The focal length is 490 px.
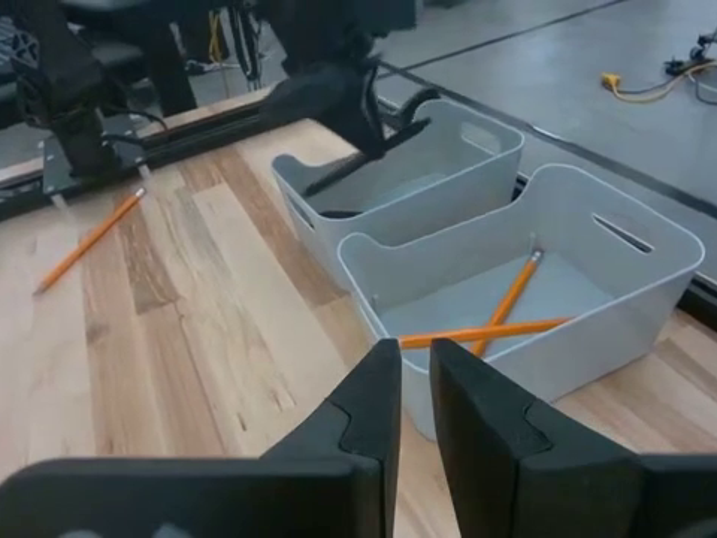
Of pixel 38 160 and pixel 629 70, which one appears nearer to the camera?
pixel 38 160

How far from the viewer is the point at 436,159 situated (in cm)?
51.8

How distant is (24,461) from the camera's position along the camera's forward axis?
0.327 m

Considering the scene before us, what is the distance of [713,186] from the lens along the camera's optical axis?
190.3 cm

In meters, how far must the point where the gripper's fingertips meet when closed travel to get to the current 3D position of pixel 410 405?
0.201

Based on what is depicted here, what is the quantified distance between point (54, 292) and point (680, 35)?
398.3 centimetres

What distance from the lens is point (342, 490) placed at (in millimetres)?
36

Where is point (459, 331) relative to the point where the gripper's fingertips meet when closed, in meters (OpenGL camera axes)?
(0.060, -0.025, -0.238)

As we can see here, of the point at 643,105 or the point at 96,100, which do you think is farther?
the point at 643,105

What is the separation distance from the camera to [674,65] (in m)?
2.821

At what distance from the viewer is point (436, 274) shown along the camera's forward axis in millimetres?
378

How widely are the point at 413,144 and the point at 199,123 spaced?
1.207ft

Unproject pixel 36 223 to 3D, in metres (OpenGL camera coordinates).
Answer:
(-0.384, 0.054, -0.581)

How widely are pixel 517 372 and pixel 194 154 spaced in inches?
21.85

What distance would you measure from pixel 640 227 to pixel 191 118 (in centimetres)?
63.0

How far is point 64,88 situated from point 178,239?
8.73 inches

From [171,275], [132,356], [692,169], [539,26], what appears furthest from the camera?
[539,26]

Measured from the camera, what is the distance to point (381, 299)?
0.369 metres

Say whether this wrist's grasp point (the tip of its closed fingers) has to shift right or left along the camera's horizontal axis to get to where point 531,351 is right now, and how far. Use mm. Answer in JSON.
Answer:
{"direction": "right", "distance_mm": 77}

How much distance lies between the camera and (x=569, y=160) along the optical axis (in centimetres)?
219.0

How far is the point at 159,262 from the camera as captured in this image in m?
0.485

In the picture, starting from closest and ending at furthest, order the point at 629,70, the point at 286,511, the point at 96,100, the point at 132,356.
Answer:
the point at 286,511
the point at 132,356
the point at 96,100
the point at 629,70

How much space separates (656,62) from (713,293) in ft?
10.739

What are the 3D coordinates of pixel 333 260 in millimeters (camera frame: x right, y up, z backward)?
(-19, 6, -388)

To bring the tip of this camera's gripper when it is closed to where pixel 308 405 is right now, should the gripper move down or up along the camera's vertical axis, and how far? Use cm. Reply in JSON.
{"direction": "down", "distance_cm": 7.4}

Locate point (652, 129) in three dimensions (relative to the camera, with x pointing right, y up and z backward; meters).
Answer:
(1.427, 0.678, -2.313)

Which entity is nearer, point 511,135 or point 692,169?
point 511,135
